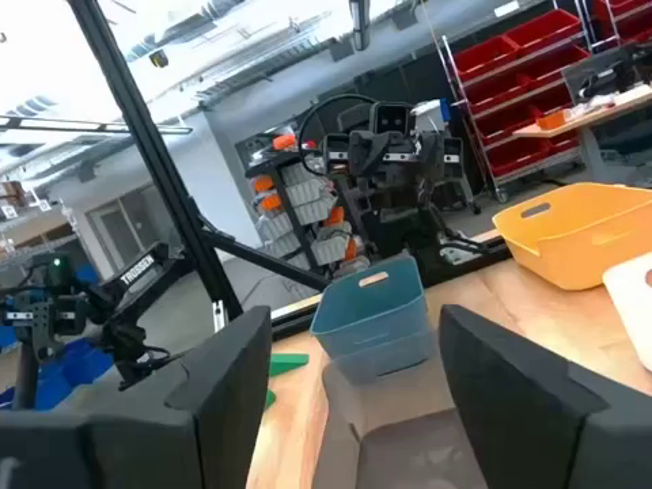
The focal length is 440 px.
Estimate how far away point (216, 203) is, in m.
4.97
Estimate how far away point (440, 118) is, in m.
3.52
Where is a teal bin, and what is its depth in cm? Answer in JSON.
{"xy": [371, 321], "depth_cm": 47.5}
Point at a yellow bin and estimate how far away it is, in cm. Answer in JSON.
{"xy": [610, 226], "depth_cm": 47.0}
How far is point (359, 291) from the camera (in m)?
0.66
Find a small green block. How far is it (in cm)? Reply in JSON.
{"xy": [287, 361], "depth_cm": 64.5}
